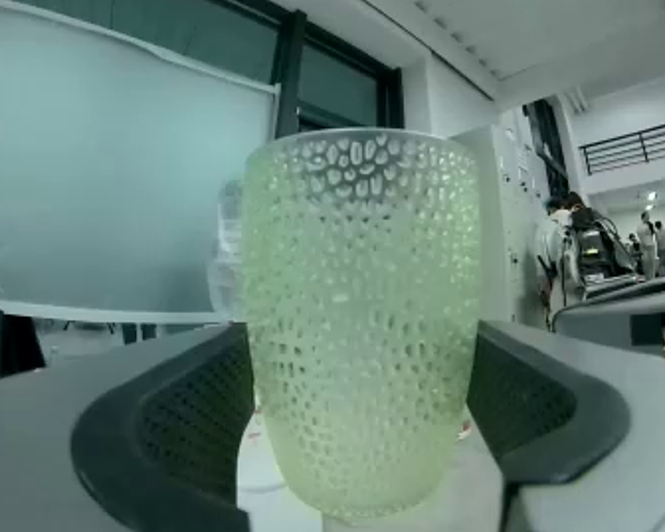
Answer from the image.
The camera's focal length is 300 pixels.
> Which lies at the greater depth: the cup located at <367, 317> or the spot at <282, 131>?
spot at <282, 131>
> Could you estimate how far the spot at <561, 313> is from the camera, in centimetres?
18
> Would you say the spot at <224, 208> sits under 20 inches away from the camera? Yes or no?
No
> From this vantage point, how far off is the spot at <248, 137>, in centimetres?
139
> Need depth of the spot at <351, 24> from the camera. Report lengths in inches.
59
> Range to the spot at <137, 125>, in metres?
1.08
